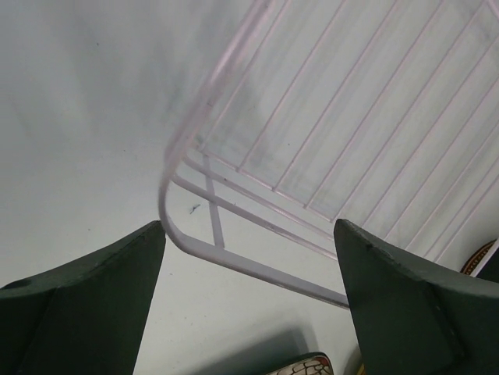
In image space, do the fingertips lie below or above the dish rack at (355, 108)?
Below
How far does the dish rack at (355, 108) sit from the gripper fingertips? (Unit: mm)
About 136 millimeters
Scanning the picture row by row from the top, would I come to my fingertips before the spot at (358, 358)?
Yes
